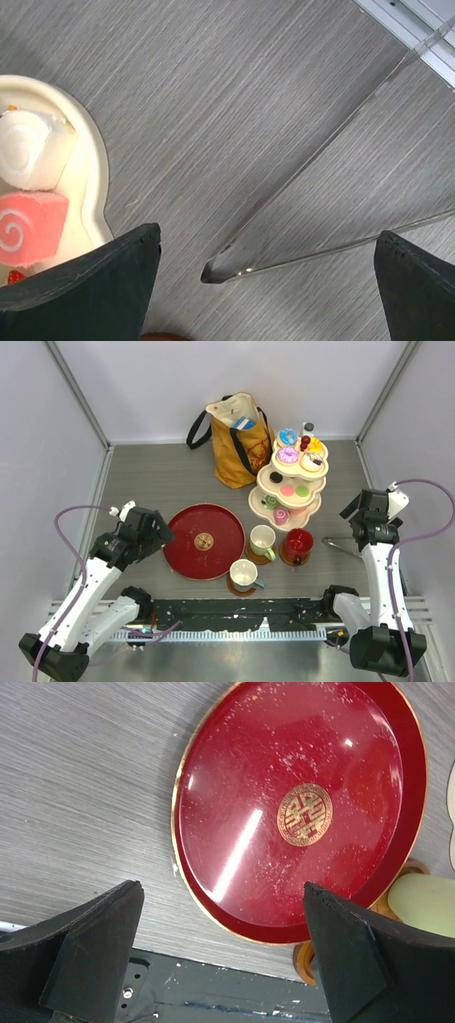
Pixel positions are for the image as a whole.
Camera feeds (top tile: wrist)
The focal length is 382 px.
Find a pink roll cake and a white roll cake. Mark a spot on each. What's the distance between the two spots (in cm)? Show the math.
Pink roll cake: pixel (25, 229), depth ~ 28.9 cm
White roll cake: pixel (18, 148), depth ~ 28.6 cm
Offset across the image ~ 6.2 cm
Depth offset = 28.9 - 28.6 = 0.3 cm
Straight-line distance = sqrt(offset across the image**2 + depth offset**2) = sqrt(6.2**2 + 0.3**2) = 6.2 cm
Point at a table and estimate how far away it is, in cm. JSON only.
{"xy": [252, 55], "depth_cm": 30.8}
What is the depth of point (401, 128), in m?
0.30
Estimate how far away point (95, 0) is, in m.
0.32
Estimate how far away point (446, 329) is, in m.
0.09
